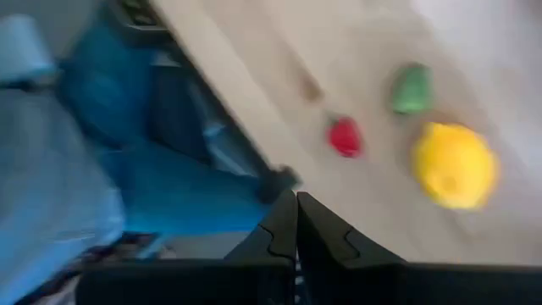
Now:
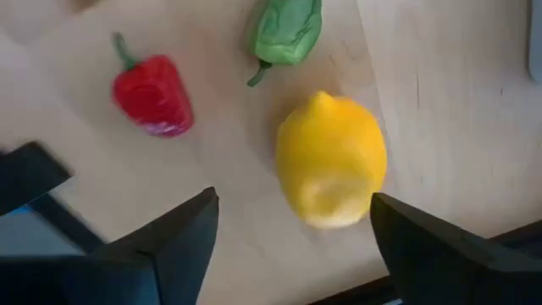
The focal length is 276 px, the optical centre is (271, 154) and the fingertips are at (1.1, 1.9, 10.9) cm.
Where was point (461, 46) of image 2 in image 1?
out of view
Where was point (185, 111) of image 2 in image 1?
[360, 143]
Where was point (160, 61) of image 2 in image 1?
[347, 119]
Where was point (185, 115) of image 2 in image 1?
[359, 145]
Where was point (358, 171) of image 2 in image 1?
[464, 170]
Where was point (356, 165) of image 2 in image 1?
[463, 166]
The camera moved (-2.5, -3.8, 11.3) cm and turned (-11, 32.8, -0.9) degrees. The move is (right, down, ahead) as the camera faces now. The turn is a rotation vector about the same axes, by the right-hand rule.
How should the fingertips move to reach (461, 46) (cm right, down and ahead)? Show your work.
In image 1: out of view, so can't triangulate
Estimated depth ≈ 13.2 cm
Right of the camera = (x − centre x) × depth ÷ focal length = (461 − 271) × 13.2 ÷ 276 = 9.1 cm
Down from the camera = (y − centre y) × depth ÷ focal length = (46 − 154) × 13.2 ÷ 276 = -5.2 cm
Offset = (right, down, depth) − fingertips = (9.1, -5.2, 13.2) − (1.1, 1.9, 10.9) = (8.0, -7.1, 2.3) cm
Between the fingers? no
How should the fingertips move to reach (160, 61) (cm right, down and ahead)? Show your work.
In image 1: (347, 119)
Lens distortion: small
With the camera's turn undone = (347, 119) rotated by (11, -32.8, 0.9) degrees = (185, 61)
Shift in x = 185 − 160 = 25 px
Pixels from centre = 185 − 271 = -86 px
Depth = (focal length × move right − pixels from centre × move ahead) ÷ shift = (276 × (-2.5) − (-86) × 11.3) ÷ 25 = (-690 − (-971.8)) ÷ 25 = 281.8 ÷ 25 = 11.3 cm
Right of the camera = (x − centre x) × depth ÷ focal length = (160 − 271) × 11.3 ÷ 276 = -4.5 cm
Down from the camera = (y − centre y) × depth ÷ focal length = (61 − 154) × 11.3 ÷ 276 = -3.8 cm
Offset = (right, down, depth) − fingertips = (-4.5, -3.8, 11.3) − (1.1, 1.9, 10.9) = (-5.6, -5.7, 0.4) cm
Between the fingers? no
